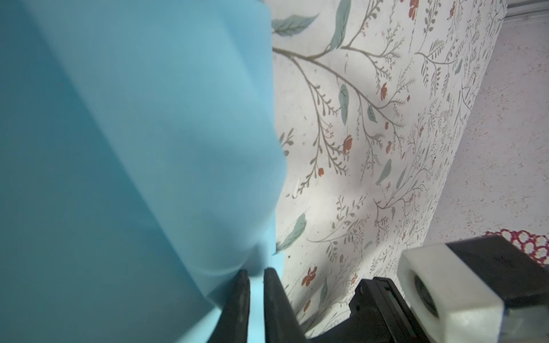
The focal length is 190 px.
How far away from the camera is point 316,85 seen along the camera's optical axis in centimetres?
9.7

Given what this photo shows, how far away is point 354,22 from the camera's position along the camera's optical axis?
4.06 inches

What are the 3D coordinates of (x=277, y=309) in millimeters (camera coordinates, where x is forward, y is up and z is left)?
(66, -45, -7)

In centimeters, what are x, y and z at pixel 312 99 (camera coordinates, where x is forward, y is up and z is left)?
(9.7, 3.4, -2.7)

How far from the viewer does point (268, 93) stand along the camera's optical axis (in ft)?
0.258

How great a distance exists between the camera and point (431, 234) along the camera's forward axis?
53.3 centimetres

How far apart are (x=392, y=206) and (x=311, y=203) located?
0.179 meters

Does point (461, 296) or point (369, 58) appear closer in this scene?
point (461, 296)

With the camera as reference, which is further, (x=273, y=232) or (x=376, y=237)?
(x=376, y=237)

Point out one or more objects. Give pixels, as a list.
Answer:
- bulging paper (133, 149)

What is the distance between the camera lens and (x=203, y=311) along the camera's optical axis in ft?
0.276

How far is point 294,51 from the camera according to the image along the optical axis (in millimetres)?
83

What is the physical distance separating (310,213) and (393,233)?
229mm

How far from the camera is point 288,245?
0.116 m

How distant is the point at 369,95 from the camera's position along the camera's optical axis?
0.437 ft

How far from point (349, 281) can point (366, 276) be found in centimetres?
5.8

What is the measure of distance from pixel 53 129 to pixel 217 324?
6.8 centimetres

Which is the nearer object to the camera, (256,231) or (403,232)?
(256,231)
